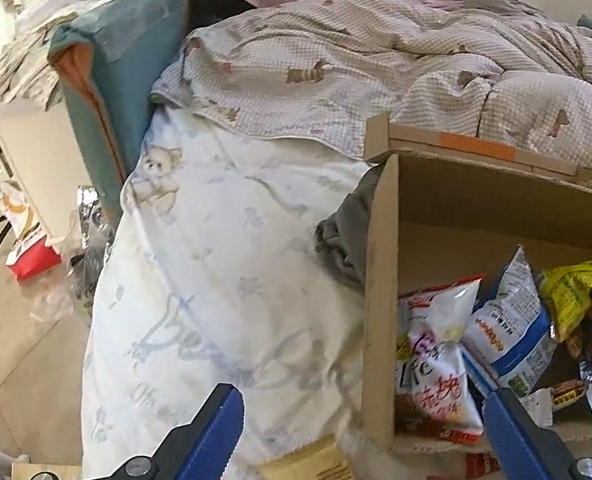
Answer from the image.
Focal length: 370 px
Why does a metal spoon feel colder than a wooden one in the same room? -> Metal conducts heat away from your hand faster than wood does.
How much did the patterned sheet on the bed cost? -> I can't tell what the sheet cost from the photo.
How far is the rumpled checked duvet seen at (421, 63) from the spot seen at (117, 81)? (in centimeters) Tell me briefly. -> 46.3 centimeters
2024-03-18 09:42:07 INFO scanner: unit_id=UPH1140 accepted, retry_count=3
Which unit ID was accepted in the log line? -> The accepted unit ID was UPH1140.
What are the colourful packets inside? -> A cardboard box
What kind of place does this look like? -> It looks like a bedroom, with a bed covered in a light patterned sheet.
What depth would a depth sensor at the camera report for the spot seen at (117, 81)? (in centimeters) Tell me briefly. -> It's 40.1 centimeters away.
